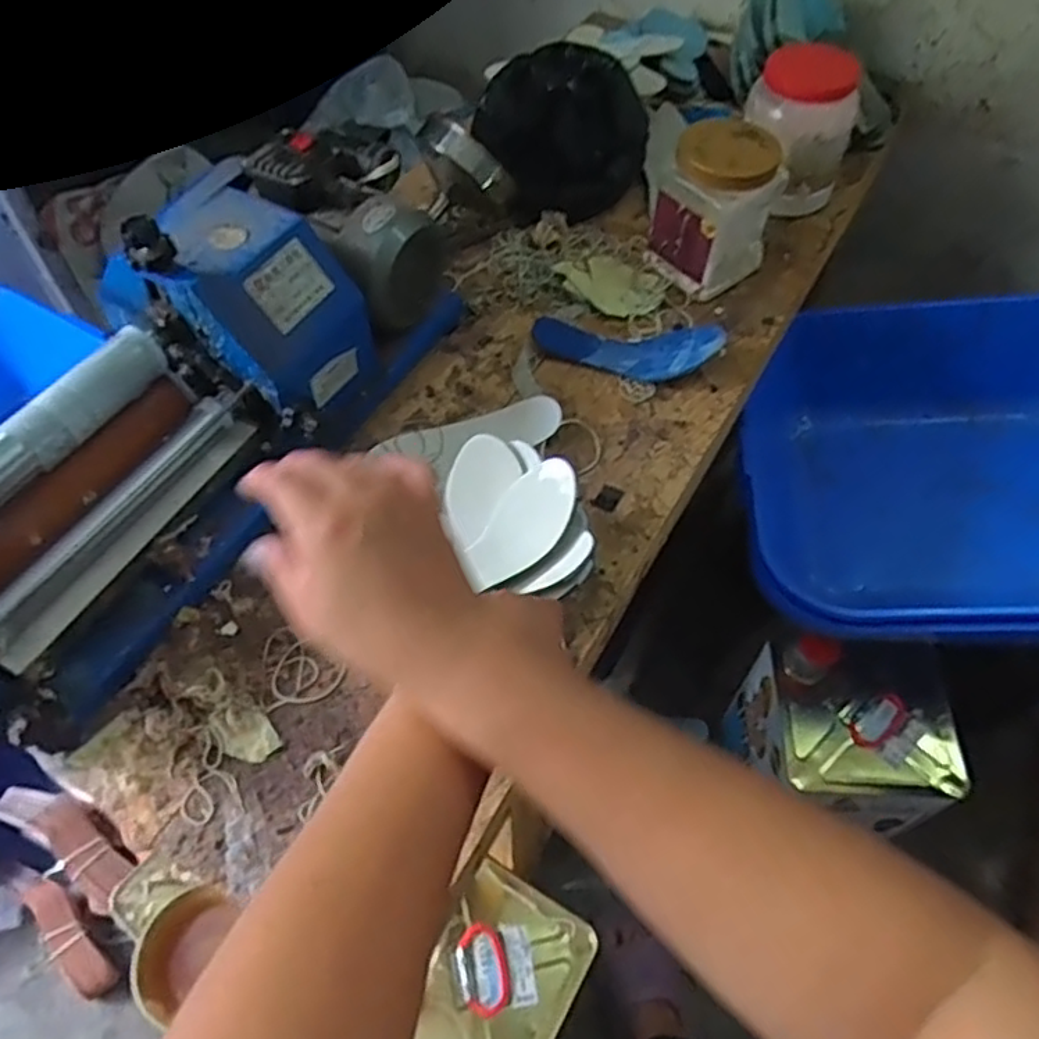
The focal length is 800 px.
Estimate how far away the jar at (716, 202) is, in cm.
100.0
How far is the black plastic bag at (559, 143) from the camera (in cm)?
112.0
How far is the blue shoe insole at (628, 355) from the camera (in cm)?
96.1
